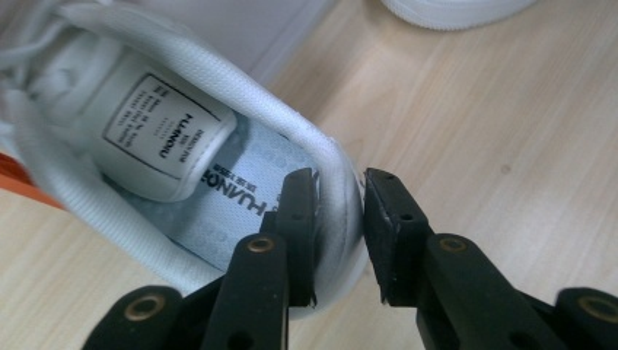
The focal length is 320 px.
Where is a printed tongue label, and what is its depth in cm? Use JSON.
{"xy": [162, 127], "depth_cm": 12.1}
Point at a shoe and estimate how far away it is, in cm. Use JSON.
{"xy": [443, 15], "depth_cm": 21.4}
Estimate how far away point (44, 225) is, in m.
0.205
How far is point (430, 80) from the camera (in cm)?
21.1
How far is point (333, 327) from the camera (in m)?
0.193
